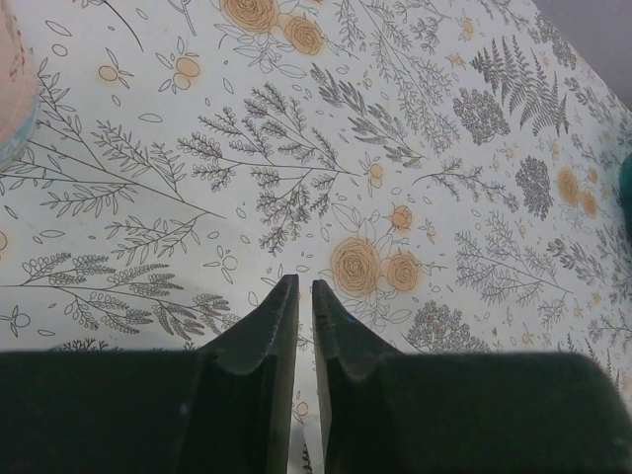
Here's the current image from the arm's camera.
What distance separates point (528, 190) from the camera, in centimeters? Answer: Around 36.4 centimeters.
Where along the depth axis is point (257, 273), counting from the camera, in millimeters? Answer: Around 222 millimeters.
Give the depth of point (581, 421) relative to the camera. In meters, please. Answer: Around 0.030 meters.
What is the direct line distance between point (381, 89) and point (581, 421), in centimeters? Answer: Around 29.0 centimeters.
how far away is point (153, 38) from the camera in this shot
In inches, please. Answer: Around 8.3 inches.
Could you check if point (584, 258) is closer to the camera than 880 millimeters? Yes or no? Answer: Yes.
